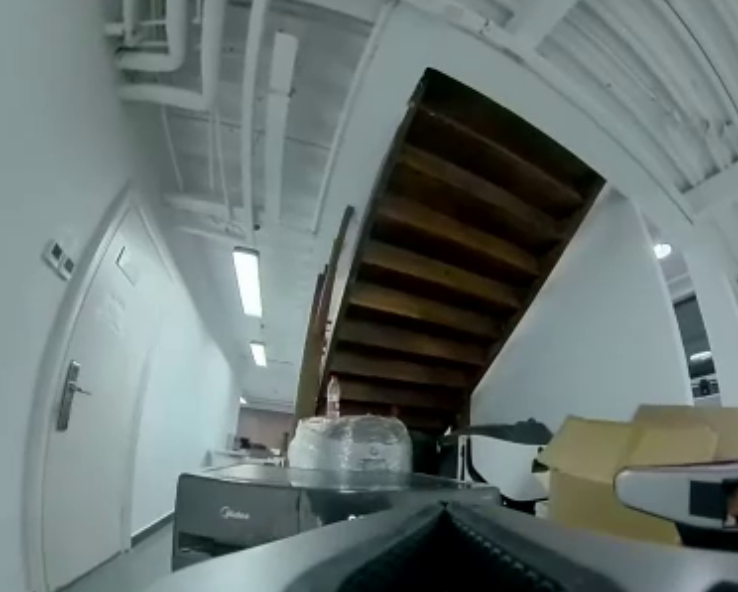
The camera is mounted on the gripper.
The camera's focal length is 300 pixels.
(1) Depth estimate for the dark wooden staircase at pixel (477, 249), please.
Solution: approx. 169 cm
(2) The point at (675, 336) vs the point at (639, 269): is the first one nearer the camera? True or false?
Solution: true
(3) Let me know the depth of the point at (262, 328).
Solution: approx. 410 cm
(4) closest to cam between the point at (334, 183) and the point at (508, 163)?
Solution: the point at (508, 163)
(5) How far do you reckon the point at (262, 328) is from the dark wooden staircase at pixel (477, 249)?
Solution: approx. 325 cm
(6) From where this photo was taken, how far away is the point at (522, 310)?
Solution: approx. 189 cm
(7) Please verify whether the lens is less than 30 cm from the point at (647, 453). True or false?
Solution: false
